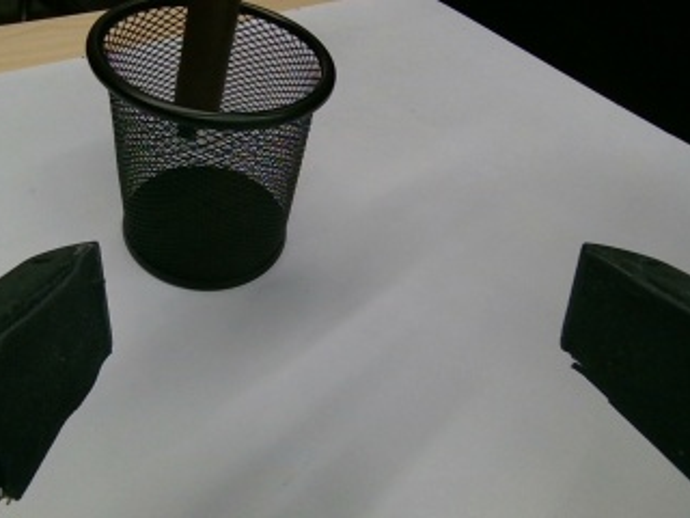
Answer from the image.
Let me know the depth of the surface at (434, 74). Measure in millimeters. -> Around 418 millimeters.
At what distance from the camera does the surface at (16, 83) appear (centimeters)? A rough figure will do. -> Estimated at 28 centimeters.
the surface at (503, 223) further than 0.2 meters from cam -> Yes
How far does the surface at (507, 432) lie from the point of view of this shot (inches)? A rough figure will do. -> Approximately 8 inches.
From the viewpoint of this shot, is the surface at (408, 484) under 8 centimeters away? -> No
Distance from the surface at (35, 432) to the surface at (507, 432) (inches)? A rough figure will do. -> Roughly 8 inches.
